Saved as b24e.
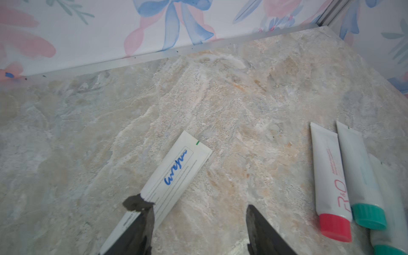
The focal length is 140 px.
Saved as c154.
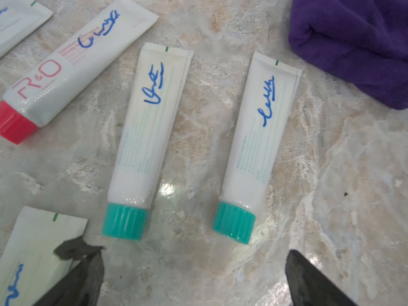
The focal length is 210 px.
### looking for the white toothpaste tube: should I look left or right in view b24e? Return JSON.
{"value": "right"}

